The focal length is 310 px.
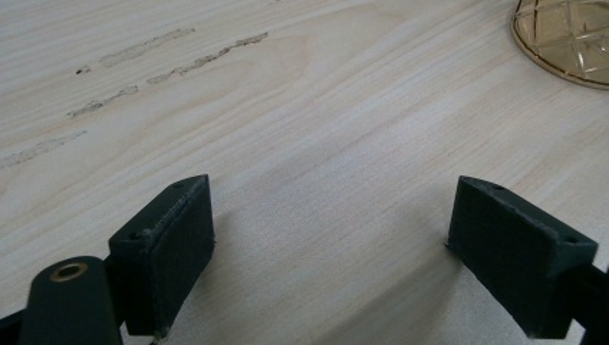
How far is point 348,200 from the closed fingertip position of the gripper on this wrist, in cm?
1.3

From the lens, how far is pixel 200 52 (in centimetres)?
15.6

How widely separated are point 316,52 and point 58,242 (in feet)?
0.45

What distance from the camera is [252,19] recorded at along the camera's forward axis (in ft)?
0.55

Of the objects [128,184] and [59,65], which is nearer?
[128,184]

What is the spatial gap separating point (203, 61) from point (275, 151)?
62mm

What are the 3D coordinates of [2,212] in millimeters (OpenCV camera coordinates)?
(-115, 15, 117)

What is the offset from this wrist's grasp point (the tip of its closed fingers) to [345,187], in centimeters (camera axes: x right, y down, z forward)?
(0.7, -0.1, 1.3)

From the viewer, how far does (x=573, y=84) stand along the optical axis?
0.15 meters

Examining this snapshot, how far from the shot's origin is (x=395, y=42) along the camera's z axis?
16.4 centimetres

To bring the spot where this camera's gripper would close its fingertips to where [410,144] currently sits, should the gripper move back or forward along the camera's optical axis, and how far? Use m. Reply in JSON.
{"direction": "forward", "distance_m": 0.022}

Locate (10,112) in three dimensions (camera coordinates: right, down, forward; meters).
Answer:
(-0.133, -0.027, 0.140)

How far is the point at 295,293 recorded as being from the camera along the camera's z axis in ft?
0.35

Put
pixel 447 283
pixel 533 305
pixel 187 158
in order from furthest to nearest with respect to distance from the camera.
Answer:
pixel 187 158
pixel 447 283
pixel 533 305

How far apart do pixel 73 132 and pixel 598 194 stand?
0.22 meters

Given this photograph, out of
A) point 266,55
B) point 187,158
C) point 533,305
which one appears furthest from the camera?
point 266,55

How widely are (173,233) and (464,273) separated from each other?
97 mm

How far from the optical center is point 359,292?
10.8 centimetres

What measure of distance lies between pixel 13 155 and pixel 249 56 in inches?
4.34

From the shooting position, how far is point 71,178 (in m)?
0.12

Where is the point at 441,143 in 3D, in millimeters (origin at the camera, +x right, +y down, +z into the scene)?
(60, -13, 136)

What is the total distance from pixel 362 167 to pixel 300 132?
3.1 cm

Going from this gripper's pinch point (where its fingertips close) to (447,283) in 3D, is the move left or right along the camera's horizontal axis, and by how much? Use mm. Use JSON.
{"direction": "right", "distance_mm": 41}

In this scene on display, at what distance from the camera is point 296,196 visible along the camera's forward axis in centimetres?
12.5

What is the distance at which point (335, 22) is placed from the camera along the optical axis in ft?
0.54

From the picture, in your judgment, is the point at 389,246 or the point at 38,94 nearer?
the point at 389,246

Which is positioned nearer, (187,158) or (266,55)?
(187,158)
